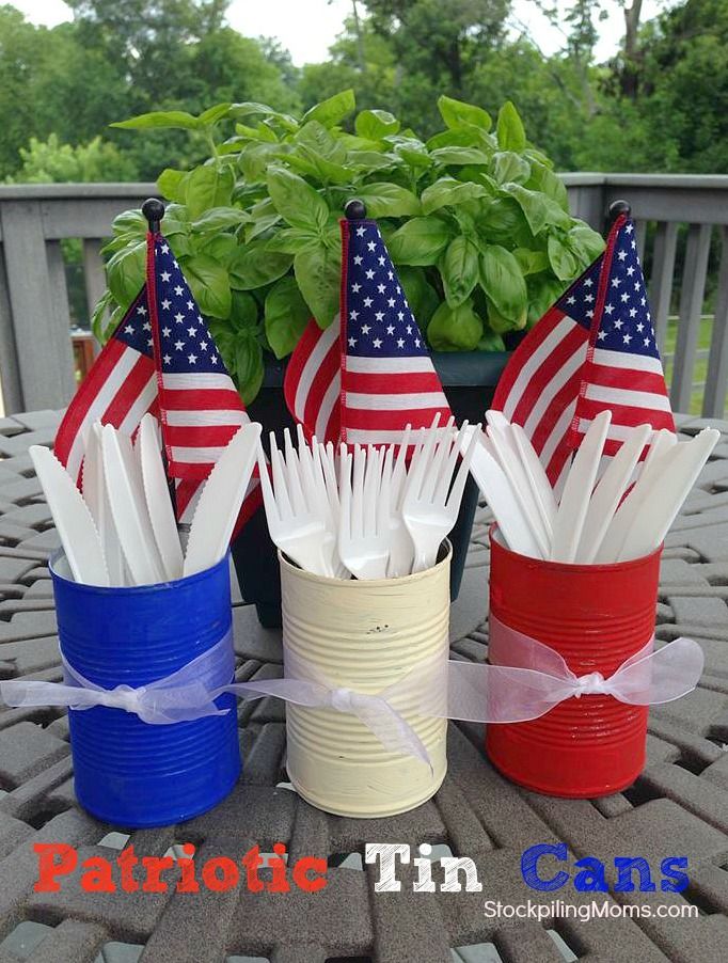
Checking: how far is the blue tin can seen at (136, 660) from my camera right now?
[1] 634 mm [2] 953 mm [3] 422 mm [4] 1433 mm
1

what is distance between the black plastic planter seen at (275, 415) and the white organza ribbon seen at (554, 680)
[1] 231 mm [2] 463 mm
1

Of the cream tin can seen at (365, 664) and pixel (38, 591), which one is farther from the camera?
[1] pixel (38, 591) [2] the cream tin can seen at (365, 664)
1

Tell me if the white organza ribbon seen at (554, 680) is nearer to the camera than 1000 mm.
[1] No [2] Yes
2

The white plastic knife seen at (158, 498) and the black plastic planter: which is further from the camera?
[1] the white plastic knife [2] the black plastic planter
2

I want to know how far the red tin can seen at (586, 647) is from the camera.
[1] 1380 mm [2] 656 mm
2

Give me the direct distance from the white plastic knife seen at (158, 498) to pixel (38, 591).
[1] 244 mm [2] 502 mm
1

